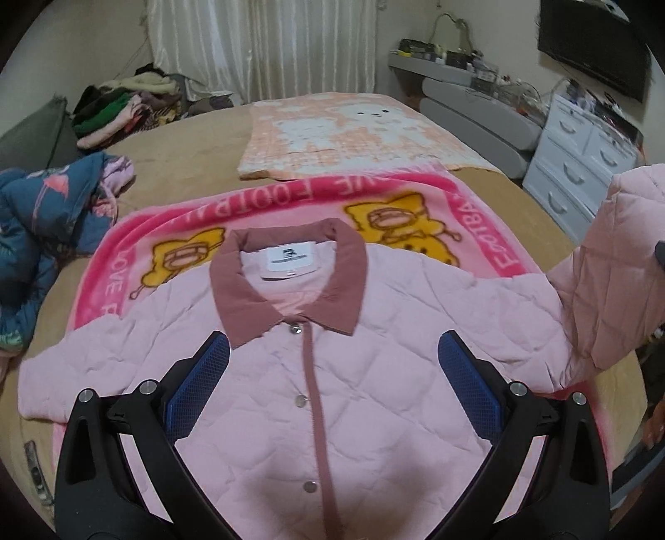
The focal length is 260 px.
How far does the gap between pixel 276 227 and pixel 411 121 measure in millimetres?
812

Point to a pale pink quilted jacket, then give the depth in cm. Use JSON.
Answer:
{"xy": [324, 374], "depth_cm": 26.6}

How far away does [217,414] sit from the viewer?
0.230m

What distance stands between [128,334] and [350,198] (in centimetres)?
46.4

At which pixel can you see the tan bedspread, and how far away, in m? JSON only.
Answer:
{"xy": [179, 166], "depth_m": 0.697}

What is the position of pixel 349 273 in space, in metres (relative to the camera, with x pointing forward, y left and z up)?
(0.342, -0.023, -0.012)

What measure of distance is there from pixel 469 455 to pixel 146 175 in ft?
3.548

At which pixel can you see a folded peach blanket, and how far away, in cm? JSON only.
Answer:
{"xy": [358, 133], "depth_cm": 77.8}

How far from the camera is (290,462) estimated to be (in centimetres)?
19.8

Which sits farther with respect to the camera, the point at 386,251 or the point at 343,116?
the point at 343,116

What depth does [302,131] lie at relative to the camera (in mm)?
801

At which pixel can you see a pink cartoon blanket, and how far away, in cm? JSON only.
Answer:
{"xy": [291, 208], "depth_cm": 49.0}

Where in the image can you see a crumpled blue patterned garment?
[38,220]

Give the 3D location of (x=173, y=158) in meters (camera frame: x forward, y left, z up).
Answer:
(0.756, 0.586, 0.395)

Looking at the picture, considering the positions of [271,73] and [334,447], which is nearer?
[334,447]

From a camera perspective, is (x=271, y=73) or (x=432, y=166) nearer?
(x=432, y=166)

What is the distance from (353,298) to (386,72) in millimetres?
2736

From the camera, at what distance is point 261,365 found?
274 mm

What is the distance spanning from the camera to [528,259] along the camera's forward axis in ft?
1.286

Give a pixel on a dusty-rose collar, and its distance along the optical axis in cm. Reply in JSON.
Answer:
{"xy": [342, 292], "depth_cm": 32.8}

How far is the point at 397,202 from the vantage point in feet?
1.609

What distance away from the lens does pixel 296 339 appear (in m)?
0.297

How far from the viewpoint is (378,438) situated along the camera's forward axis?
0.214 meters
